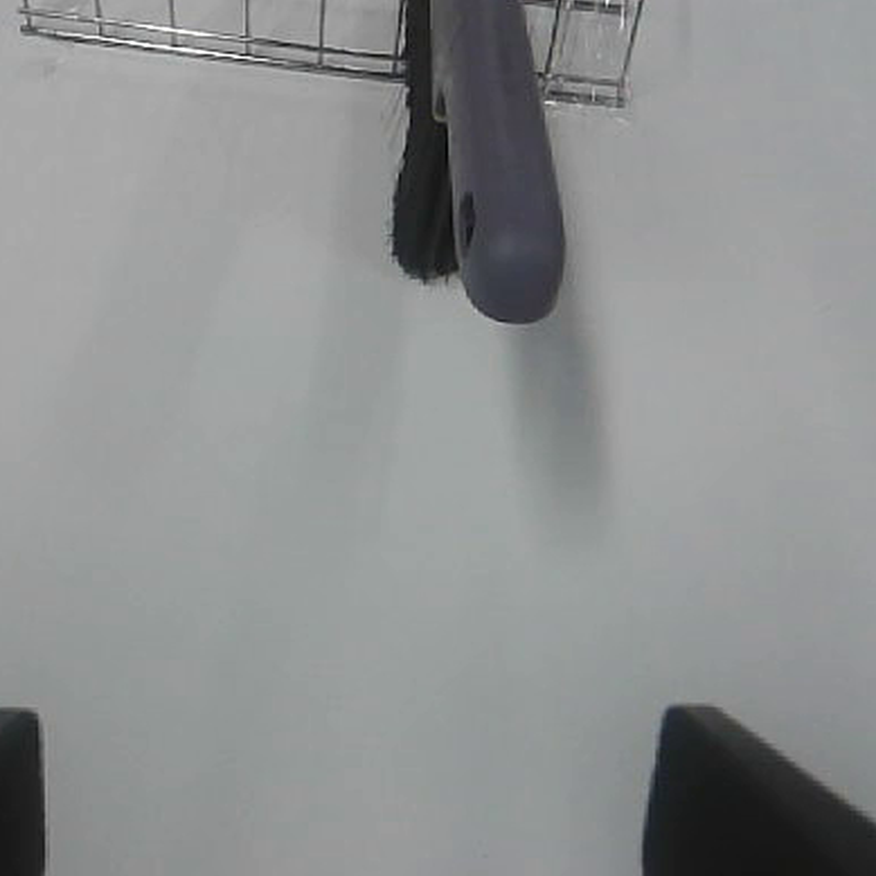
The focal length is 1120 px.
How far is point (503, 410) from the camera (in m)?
0.443
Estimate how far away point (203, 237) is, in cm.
48.9
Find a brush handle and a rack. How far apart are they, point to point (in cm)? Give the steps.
Brush handle: pixel (487, 88), depth: about 33.1 cm
Rack: pixel (302, 32), depth: about 57.4 cm
Offset across the image: about 13.1 cm
Depth offset = 57.4 - 33.1 = 24.3 cm
Straight-line distance = sqrt(offset across the image^2 + depth offset^2) = sqrt(13.1^2 + 24.3^2) = 27.6 cm
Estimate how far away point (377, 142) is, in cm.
52.8
